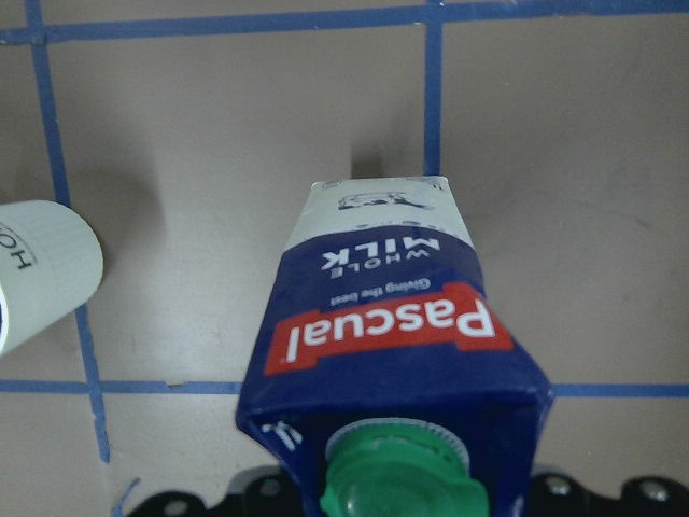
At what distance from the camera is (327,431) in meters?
0.108

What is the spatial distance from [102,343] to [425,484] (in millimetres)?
320

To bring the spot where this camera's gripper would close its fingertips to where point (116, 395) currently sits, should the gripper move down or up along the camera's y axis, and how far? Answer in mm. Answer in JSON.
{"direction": "down", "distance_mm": 43}

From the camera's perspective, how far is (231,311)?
343mm

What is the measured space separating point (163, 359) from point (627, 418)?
12.82 inches

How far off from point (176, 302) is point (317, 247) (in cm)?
20.8

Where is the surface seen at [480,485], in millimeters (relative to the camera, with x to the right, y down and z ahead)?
(29, 49, 107)

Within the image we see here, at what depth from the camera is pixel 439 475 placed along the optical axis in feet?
0.330

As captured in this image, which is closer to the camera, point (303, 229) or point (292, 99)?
point (303, 229)

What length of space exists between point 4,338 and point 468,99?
284mm

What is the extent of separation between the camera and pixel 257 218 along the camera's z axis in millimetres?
325

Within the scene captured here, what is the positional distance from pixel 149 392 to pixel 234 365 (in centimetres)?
6.9

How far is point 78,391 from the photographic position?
36.9 cm

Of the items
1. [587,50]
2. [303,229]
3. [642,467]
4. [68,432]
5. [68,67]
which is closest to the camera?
[303,229]

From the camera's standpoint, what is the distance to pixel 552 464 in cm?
35.5

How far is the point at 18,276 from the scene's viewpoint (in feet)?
0.855

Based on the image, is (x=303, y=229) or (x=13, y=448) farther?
(x=13, y=448)

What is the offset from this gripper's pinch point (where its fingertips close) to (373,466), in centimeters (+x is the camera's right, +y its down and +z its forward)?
(-0.6, -1.5, -5.8)

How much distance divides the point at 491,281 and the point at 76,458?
1.108ft

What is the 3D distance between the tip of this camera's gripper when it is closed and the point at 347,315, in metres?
0.054

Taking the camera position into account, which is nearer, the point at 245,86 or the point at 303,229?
the point at 303,229

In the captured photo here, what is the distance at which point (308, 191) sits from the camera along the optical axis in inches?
12.52

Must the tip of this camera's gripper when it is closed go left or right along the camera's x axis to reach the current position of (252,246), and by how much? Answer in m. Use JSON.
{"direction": "left", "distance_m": 0.074}

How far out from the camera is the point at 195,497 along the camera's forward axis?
11.0 centimetres

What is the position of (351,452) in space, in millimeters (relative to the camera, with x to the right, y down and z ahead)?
(1, 41, 105)

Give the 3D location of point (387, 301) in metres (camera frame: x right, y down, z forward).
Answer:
(0.011, 0.011, 0.132)

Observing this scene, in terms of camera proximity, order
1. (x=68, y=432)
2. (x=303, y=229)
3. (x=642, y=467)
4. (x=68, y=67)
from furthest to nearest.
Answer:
(x=68, y=432) > (x=642, y=467) > (x=68, y=67) > (x=303, y=229)
